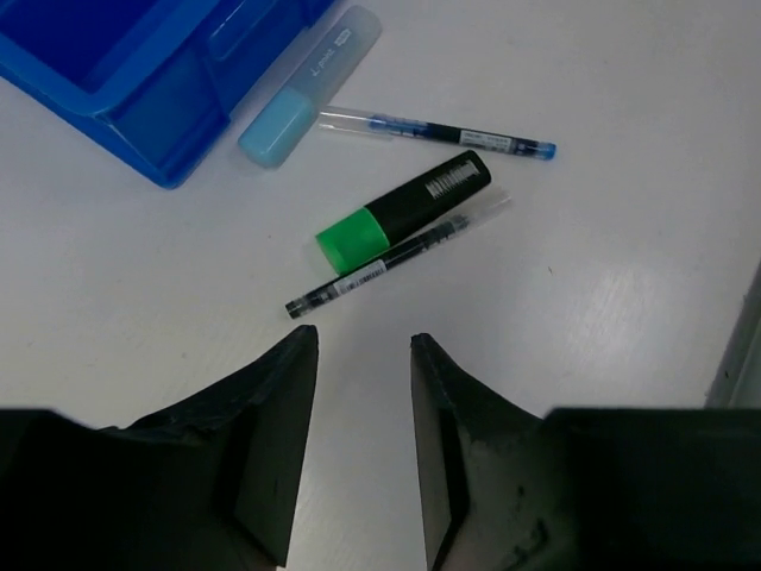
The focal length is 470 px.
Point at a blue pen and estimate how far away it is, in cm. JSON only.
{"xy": [334, 118], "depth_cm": 27.9}
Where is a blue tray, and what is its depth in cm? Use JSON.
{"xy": [149, 76], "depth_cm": 19.1}
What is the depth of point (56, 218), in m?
0.258
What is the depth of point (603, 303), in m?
0.267
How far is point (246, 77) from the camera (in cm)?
26.2
